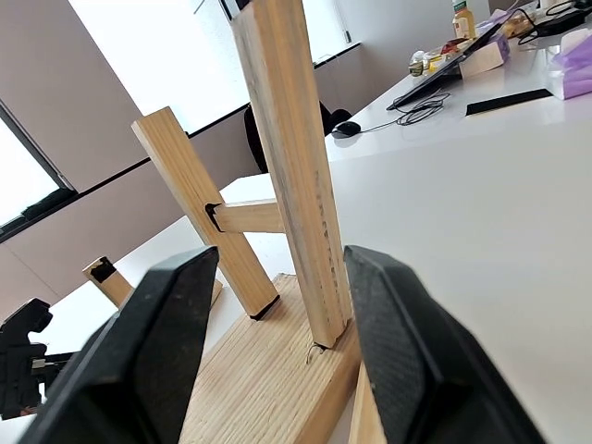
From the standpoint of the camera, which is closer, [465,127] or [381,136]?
[465,127]

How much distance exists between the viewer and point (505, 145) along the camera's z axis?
388 mm

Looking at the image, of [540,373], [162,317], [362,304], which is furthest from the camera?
[540,373]

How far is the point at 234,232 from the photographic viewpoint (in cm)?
25.2

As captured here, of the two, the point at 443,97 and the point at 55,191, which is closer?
the point at 443,97

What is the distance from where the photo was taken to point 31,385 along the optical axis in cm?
24.5

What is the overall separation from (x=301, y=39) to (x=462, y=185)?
311 mm

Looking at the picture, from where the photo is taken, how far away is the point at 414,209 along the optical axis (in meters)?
0.359

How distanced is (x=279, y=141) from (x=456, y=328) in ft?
0.371

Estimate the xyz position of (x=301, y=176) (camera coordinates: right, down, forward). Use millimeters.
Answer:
(8, -34, 153)

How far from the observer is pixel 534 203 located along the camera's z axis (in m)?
0.275

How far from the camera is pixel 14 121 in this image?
1.160m

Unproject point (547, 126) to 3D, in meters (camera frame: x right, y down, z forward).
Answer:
(0.354, -0.152, 0.380)

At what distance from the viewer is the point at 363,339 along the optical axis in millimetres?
86

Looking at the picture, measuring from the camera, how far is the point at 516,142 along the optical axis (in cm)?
38.1

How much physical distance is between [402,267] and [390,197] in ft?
1.192

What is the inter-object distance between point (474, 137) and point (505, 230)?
261 mm

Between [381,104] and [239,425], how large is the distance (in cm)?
106.6

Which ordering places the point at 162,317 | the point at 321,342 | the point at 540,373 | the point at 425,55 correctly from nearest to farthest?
the point at 162,317, the point at 540,373, the point at 321,342, the point at 425,55

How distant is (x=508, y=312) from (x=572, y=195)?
15.5 cm

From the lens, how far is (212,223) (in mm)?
264

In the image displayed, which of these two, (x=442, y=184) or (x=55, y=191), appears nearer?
(x=442, y=184)

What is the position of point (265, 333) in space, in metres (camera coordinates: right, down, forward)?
(-0.020, 0.089, 0.263)
